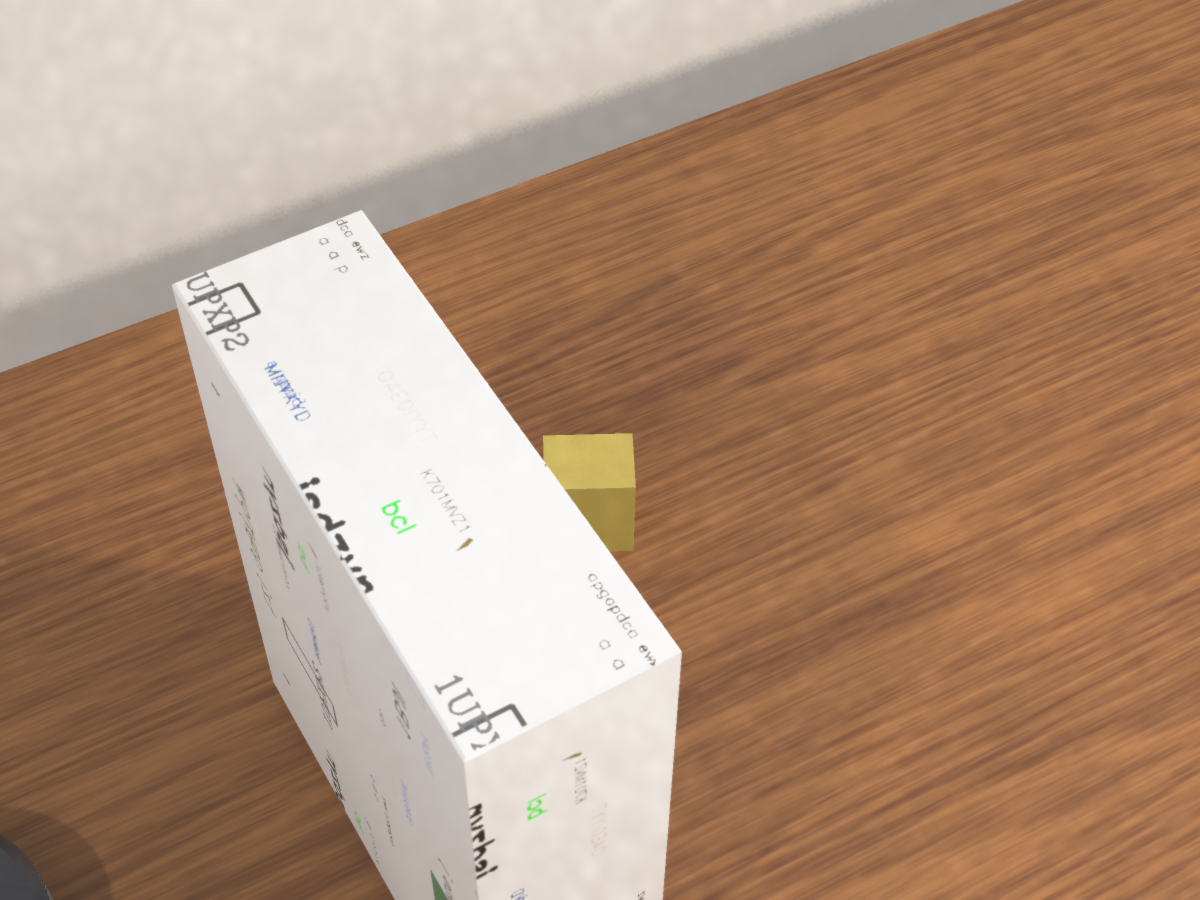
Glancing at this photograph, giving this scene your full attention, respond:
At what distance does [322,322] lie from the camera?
47.2cm

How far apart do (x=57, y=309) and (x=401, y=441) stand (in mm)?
555

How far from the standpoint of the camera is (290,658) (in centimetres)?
57.4

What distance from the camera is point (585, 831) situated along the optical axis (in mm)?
453

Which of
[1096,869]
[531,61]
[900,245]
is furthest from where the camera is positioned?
[531,61]

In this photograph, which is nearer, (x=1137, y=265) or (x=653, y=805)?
(x=653, y=805)

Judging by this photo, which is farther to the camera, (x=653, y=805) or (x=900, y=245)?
(x=900, y=245)

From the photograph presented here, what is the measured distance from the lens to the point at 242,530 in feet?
1.81

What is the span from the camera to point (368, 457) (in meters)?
0.44

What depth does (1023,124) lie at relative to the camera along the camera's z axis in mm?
821

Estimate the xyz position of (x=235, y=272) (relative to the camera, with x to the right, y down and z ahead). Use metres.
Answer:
(-0.096, -0.047, 0.483)

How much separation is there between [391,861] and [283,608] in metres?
0.09

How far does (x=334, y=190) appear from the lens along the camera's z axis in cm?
98.3

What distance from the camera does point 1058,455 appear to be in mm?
704

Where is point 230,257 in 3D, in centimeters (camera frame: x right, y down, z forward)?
(-19.8, -10.3, 98.0)

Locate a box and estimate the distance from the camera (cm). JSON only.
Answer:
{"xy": [430, 586], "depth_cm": 42.1}

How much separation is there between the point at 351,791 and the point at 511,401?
0.646 ft

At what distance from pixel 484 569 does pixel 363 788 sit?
0.492ft
